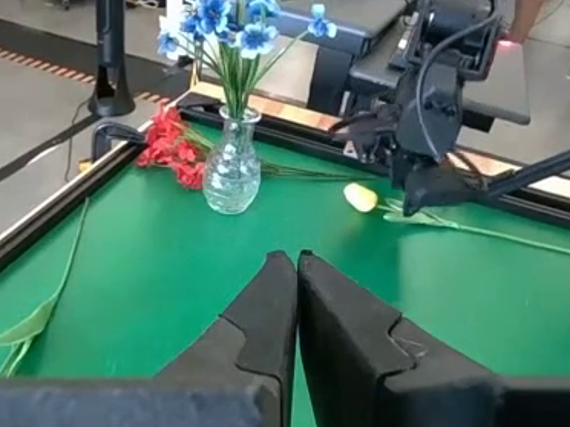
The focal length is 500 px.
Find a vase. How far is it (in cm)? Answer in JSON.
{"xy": [233, 169], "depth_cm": 61.6}
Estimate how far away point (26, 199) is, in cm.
201.0
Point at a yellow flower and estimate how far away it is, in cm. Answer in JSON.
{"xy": [362, 198], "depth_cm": 68.7}
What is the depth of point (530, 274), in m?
0.632
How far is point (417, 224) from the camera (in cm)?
68.7
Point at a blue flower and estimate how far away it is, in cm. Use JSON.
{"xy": [256, 39], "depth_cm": 46.7}
